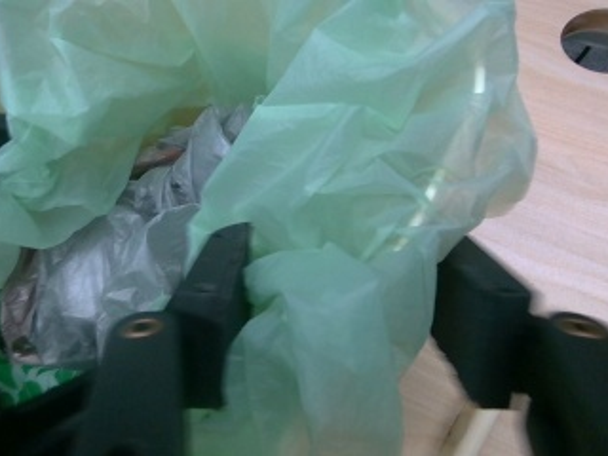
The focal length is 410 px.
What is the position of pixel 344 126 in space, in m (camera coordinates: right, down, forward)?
(0.008, -0.021, 0.086)

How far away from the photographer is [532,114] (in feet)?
0.79

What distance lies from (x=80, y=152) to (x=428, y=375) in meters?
0.18

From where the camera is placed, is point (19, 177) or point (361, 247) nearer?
point (361, 247)

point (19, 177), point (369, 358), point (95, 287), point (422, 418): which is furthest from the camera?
point (422, 418)

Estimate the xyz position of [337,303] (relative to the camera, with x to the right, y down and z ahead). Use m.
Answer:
(0.006, 0.013, 0.073)

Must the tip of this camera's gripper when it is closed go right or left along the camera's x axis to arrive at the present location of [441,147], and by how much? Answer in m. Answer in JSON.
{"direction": "right", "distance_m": 0.020}

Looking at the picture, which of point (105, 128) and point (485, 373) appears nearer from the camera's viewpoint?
point (485, 373)

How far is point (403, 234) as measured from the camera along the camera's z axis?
0.269ft

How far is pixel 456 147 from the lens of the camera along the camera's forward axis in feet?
0.27

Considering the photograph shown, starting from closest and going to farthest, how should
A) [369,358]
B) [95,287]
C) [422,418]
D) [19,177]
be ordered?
[369,358], [19,177], [95,287], [422,418]

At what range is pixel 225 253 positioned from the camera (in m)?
0.08

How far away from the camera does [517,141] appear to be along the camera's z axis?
0.291 ft

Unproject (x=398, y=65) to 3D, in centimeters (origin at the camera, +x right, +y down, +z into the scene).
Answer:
(1.9, -3.3, 8.4)

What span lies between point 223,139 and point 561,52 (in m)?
0.23

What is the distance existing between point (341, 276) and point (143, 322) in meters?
0.04

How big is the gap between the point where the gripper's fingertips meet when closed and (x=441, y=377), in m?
0.12

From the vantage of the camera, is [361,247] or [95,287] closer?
[361,247]

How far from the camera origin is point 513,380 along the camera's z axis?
0.249 ft

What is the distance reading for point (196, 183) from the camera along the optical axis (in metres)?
0.14

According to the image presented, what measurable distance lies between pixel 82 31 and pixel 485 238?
19.9 centimetres

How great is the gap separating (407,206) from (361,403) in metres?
0.04

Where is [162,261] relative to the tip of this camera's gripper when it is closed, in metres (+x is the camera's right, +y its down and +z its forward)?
(-0.046, 0.001, 0.000)

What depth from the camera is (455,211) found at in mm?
84

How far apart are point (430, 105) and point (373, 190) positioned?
22mm

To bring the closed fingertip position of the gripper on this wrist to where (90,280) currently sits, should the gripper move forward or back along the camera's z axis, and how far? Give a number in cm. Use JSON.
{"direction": "forward", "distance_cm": 2.1}

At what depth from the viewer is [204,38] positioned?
0.14m
